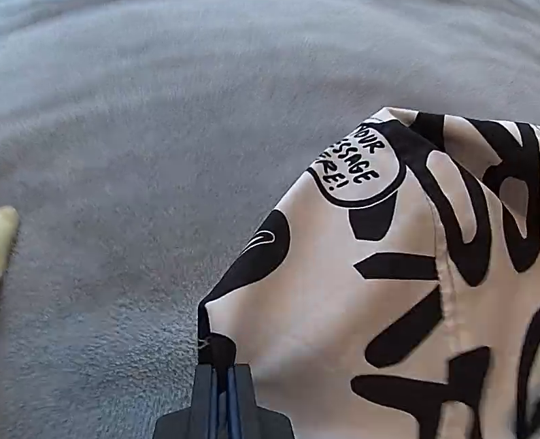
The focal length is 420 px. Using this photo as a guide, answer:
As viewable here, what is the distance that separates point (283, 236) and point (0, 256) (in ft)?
0.457

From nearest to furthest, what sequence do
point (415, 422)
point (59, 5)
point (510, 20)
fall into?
point (415, 422), point (59, 5), point (510, 20)

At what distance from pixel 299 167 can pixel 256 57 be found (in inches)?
4.43

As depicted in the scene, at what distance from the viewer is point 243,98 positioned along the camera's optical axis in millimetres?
257

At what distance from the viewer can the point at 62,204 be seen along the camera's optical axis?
0.197 m

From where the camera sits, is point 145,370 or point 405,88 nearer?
point 145,370

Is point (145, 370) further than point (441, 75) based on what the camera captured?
No

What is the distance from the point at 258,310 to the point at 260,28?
0.268 metres

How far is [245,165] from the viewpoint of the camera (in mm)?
223

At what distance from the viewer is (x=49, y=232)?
0.614 feet

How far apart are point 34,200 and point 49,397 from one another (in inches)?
4.22

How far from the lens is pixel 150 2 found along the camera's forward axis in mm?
357

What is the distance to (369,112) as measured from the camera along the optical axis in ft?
0.858

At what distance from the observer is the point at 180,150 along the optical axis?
8.86 inches

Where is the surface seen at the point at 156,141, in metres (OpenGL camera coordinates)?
(-0.063, 0.045, -0.229)

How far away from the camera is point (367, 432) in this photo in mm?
128

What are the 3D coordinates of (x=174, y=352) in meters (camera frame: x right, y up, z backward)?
(-0.038, -0.053, -0.160)
